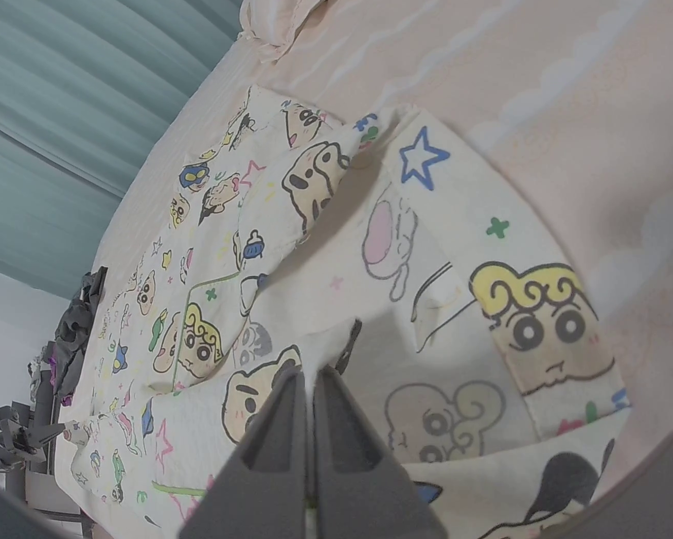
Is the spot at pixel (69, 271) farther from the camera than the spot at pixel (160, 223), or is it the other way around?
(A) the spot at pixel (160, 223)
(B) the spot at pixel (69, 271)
B
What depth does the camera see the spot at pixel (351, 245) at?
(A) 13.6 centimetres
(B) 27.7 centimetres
A
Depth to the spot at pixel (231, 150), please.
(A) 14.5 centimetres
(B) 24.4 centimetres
B
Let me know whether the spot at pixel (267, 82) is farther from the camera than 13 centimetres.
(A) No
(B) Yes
B
